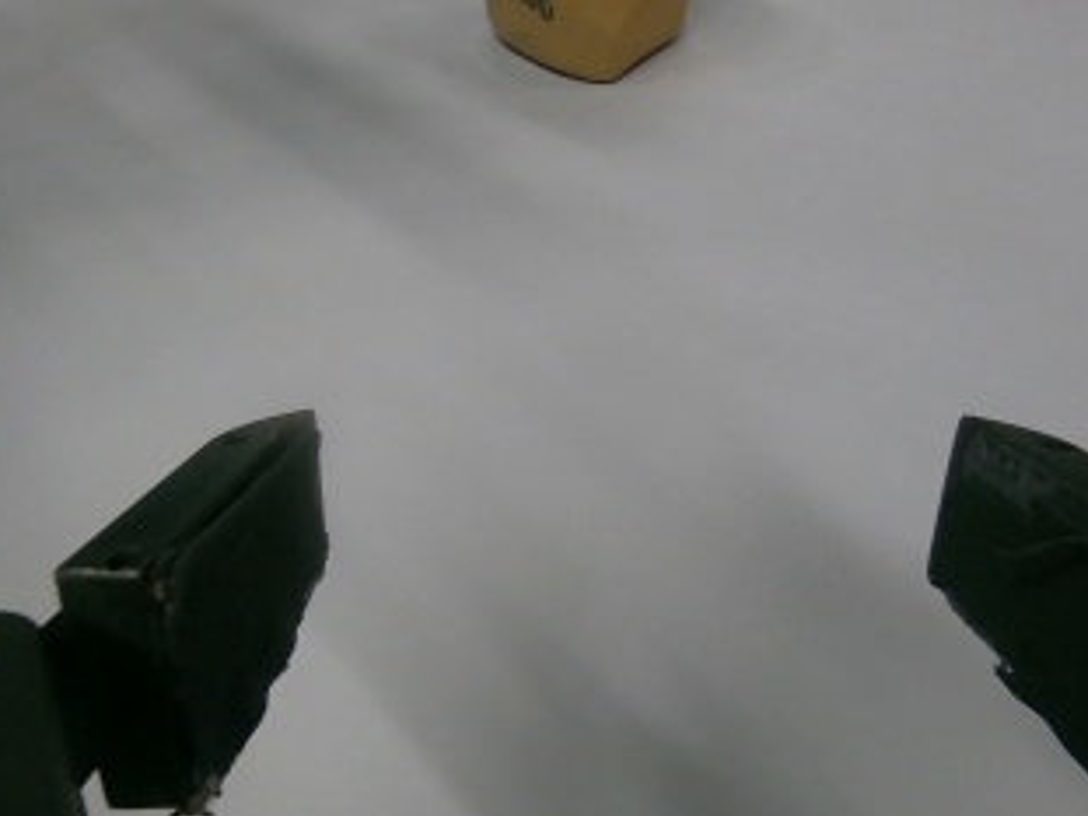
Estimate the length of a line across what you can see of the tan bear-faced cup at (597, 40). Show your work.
Real span ≈ 6.9 cm
Endpoints: (502, 40), (669, 40)
Apparent span = 669 - 502 = 167 px
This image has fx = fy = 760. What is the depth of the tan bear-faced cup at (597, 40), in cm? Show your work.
Depth = focal length · real span / apparent span = 760 · 6.9 / 167 = 31.4 cm
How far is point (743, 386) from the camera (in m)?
0.217
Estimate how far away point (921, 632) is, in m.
0.174
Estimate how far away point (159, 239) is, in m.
0.275
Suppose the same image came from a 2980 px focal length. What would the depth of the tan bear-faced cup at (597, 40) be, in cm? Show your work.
Depth = focal length · real span / apparent span = 2980 · 6.9 / 167 = 123.1 cm
